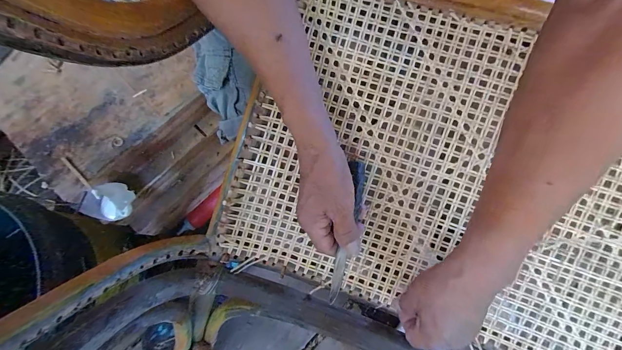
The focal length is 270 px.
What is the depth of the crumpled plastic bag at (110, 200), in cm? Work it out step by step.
Endpoints: (81, 200), (134, 200)
Physical span ≈ 7.8 cm
Apparent span = 134 - 81 = 53 px
Depth = focal length · physical span / apparent span = 270 · 7.8 / 53 = 39.7 cm
